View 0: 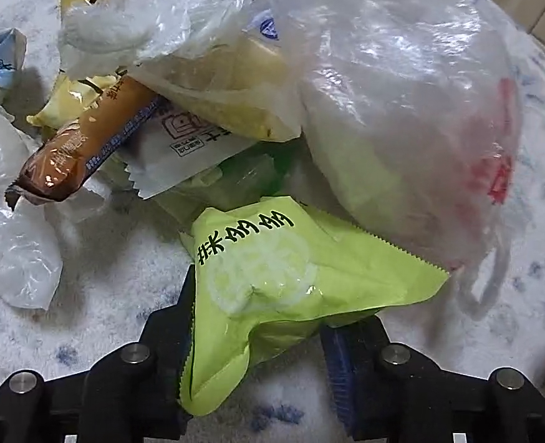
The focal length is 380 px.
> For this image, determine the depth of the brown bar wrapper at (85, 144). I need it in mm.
I'd say 104 millimetres.
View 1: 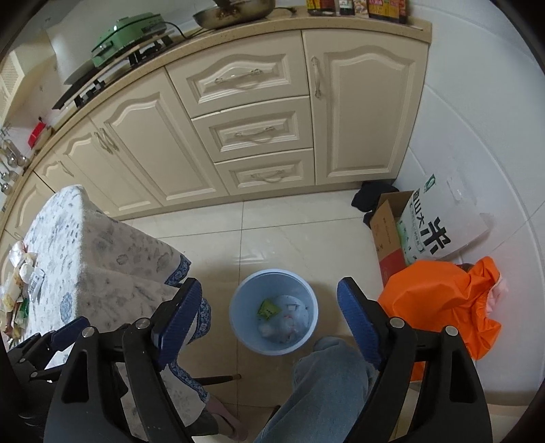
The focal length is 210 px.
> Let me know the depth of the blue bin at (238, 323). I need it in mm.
Somewhere near 562 millimetres.
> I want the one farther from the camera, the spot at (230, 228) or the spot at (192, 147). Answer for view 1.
I'd go with the spot at (230, 228).
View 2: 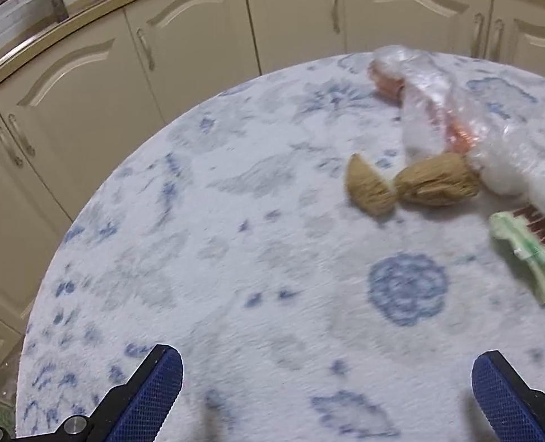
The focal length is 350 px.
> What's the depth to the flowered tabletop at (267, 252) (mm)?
Close to 185 millimetres.
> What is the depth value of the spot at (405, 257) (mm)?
It's roughly 166 millimetres from the lens.
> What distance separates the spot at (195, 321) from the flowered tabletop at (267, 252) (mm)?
Roughly 53 millimetres in a straight line.
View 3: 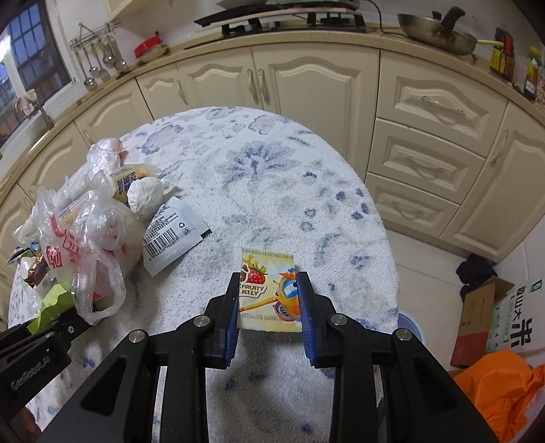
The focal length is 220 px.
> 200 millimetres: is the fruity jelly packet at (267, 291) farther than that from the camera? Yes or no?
no
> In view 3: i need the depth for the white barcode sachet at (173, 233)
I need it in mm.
The camera is 151 millimetres from the white barcode sachet at (173, 233).
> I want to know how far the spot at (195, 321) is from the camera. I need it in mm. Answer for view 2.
About 165 millimetres.
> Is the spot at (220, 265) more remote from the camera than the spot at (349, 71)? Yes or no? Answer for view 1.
yes
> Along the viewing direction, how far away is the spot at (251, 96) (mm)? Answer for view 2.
Close to 304 millimetres.
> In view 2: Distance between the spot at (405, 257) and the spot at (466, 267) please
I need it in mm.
Looks like 33 millimetres.
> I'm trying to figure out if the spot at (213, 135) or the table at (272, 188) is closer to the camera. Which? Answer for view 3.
The table at (272, 188), by the look of it.
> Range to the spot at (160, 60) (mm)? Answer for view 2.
The depth is 962 millimetres.
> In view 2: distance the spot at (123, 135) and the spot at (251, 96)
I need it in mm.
Best guess: 847 millimetres.
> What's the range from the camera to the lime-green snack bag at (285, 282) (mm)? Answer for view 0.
It's 91 millimetres away.
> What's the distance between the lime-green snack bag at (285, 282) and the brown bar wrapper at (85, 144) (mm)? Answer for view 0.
I get 70 millimetres.
